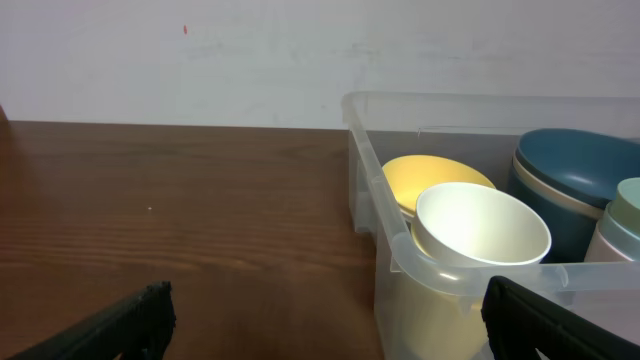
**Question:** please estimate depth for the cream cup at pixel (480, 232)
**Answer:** 213 millimeters, roughly.

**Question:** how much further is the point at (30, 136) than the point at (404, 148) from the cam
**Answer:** Roughly 136 millimeters farther from the camera.

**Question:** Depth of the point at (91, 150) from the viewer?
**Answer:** 514 millimeters or so.

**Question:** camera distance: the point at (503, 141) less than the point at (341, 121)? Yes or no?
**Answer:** yes

